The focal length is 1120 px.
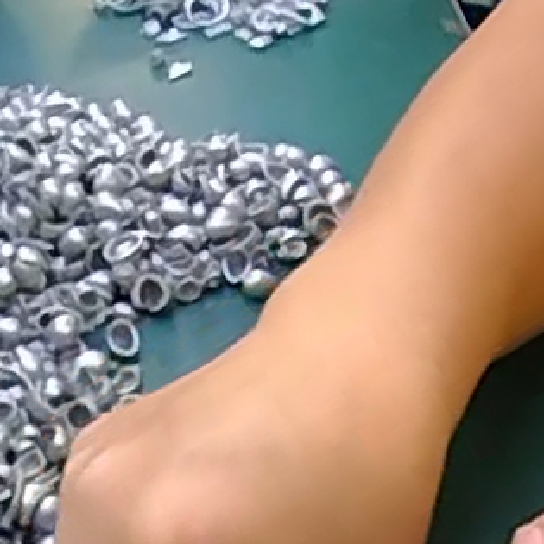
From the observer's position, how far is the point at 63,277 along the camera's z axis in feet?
1.24

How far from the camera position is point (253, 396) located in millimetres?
243

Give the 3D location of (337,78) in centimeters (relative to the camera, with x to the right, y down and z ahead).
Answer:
(2.8, -8.3, 48.3)

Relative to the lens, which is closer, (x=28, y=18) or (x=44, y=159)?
(x=44, y=159)

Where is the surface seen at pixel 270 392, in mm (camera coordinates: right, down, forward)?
(-1, 26, 243)

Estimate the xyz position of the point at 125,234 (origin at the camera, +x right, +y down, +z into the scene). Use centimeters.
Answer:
(-5.1, -1.3, 38.7)

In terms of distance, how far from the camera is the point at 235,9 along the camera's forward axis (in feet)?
1.70

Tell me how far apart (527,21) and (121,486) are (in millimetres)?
210

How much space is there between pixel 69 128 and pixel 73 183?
0.04 meters

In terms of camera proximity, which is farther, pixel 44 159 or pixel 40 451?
pixel 44 159

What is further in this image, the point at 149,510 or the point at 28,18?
the point at 28,18

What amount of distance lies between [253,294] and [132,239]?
0.05 m

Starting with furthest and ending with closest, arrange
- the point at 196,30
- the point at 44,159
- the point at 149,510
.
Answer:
the point at 196,30
the point at 44,159
the point at 149,510

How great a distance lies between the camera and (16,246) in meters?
0.38

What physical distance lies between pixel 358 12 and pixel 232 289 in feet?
0.65

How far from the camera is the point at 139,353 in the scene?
35.8 centimetres

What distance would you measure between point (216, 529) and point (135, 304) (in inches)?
6.60

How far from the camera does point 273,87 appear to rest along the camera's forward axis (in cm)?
48.0

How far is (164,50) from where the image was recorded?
502mm

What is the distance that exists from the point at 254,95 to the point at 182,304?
13.1 centimetres

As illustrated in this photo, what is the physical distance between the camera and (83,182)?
0.40 meters

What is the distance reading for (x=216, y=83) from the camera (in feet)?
1.58

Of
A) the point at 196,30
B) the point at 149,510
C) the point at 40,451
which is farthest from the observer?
the point at 196,30
